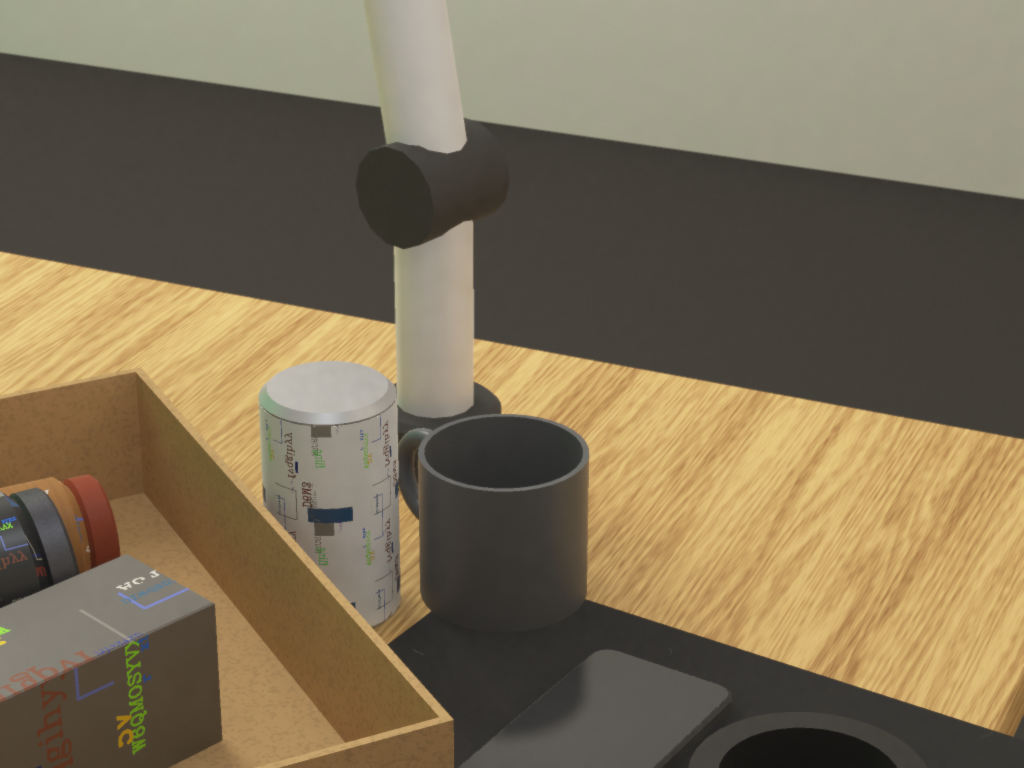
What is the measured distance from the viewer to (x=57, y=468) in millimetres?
1339

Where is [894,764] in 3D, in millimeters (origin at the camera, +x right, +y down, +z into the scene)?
(159, 158, 1058)

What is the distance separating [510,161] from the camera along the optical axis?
3645mm

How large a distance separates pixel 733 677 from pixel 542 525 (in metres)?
0.12

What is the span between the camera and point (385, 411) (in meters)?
1.20

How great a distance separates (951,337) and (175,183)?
1.13 meters

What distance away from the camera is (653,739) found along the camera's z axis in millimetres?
1145

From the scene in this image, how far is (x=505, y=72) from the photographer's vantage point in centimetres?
375.1

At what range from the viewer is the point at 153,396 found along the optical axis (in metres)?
1.32

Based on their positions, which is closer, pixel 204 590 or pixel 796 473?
pixel 204 590

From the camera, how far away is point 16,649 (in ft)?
3.56

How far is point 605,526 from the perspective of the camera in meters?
1.34

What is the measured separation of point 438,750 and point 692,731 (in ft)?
0.52

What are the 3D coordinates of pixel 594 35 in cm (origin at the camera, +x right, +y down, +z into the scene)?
(11.9, -50.3, 367.1)

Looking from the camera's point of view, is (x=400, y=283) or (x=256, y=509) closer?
(x=256, y=509)

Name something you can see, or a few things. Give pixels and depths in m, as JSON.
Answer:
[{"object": "can", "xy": [337, 476], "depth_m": 1.198}]

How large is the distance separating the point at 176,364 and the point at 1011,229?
209.0cm

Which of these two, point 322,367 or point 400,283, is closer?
point 322,367
